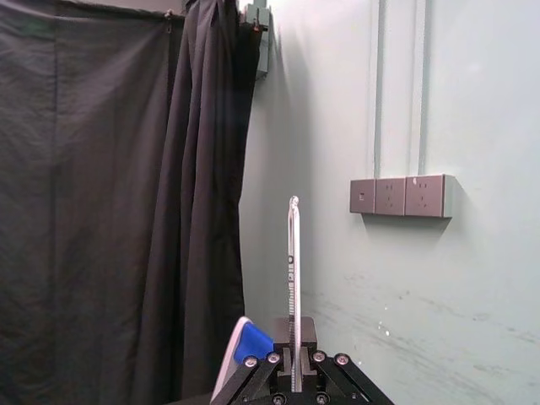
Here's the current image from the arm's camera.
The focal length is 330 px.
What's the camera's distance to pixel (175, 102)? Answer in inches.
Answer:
About 45.0 in from the camera.
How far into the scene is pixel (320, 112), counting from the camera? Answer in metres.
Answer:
The depth is 1.050 m.
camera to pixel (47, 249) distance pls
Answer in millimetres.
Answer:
1144 mm, roughly.
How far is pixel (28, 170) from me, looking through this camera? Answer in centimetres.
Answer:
Depth: 112.8 cm.
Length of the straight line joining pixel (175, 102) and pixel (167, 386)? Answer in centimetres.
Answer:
Looks like 96.3 cm.
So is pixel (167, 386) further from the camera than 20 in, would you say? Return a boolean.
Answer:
True
